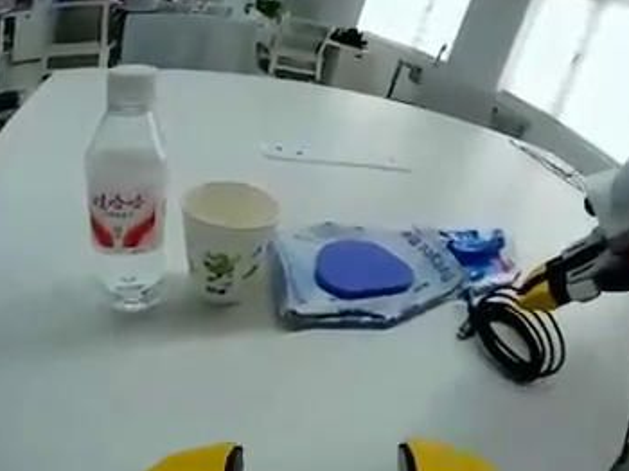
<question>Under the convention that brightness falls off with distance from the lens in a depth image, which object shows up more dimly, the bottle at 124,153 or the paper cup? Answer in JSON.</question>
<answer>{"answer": "the paper cup"}</answer>
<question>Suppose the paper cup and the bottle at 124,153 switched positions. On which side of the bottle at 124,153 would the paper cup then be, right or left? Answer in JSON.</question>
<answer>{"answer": "left"}</answer>
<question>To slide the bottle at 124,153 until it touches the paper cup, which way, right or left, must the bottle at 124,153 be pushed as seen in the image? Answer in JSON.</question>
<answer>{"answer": "right"}</answer>
